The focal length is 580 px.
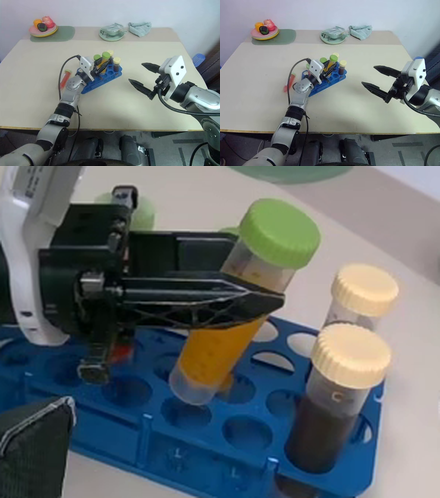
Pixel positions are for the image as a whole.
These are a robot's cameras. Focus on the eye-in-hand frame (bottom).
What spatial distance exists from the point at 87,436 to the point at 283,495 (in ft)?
0.37

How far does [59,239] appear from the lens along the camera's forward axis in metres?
0.25

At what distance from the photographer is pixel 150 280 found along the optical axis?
0.813ft

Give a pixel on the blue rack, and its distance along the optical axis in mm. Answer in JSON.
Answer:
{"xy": [171, 414], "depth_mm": 309}

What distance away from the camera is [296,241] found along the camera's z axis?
0.24 metres

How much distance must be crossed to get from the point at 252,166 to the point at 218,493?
49.5 centimetres

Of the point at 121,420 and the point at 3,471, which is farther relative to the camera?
the point at 121,420

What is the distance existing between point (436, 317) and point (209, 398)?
29.3 cm

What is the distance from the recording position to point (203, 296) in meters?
0.24

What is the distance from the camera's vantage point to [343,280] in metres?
0.30

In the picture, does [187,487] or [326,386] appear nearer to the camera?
[326,386]

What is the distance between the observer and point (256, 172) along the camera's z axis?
0.71 m

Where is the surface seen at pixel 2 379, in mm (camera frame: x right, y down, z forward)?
(-118, 26, 310)

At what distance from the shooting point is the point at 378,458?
0.37 metres

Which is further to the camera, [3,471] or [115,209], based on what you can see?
[115,209]

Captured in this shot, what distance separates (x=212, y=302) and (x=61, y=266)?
0.213ft

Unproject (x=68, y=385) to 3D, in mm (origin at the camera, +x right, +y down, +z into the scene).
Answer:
(-82, 29, 310)

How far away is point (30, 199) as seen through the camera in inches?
8.71
